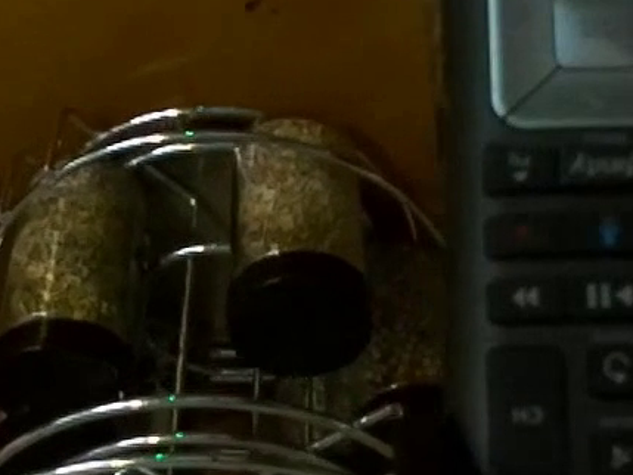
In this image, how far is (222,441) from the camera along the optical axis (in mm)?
308

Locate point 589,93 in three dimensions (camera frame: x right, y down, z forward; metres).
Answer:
(0.043, -0.022, 0.168)

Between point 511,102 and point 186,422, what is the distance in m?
0.20

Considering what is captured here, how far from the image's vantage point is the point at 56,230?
1.256 ft

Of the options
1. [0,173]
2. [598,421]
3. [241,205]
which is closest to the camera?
[598,421]

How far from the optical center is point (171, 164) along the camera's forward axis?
0.41 meters

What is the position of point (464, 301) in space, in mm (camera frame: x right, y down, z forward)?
(23, 10, 164)

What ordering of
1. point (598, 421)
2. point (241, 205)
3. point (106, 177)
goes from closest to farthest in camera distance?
point (598, 421) → point (241, 205) → point (106, 177)

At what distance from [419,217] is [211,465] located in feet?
0.52

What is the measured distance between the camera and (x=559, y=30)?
0.561 feet

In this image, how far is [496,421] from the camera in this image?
0.510 ft

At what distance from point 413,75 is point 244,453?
0.16m

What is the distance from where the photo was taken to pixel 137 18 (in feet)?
1.26

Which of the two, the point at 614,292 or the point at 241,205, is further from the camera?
the point at 241,205

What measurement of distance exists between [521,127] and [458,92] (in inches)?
0.50

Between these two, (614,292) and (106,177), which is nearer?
(614,292)

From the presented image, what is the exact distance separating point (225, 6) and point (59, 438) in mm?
155

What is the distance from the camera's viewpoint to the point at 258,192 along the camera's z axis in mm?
369

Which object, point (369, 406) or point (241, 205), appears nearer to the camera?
point (369, 406)

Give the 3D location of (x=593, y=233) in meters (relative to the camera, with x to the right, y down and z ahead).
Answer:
(0.042, -0.001, 0.162)

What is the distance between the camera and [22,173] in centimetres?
43.4

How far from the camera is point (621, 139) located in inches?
6.51

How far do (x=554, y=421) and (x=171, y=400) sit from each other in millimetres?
176
